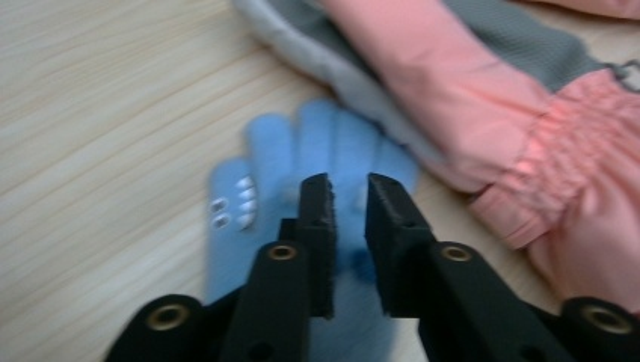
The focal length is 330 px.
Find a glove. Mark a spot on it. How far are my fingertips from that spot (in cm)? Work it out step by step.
Where the fingertips would meet: pixel (348, 202), depth ≈ 11.4 cm
Glove: pixel (526, 110), depth ≈ 10.5 cm
Ahead = object depth - fingertip depth = 10.5 - 11.4 = -0.9 cm
Right of the fingertips ≈ 5.7 cm
Down from the fingertips ≈ -3.0 cm
Straight-line distance = sqrt(ahead^2 + right^2 + down^2) = sqrt((-0.9)^2 + 5.7^2 + (-3.0)^2) = 6.5 cm
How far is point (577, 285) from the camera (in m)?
0.099
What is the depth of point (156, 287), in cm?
11.8
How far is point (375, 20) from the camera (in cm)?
11.1
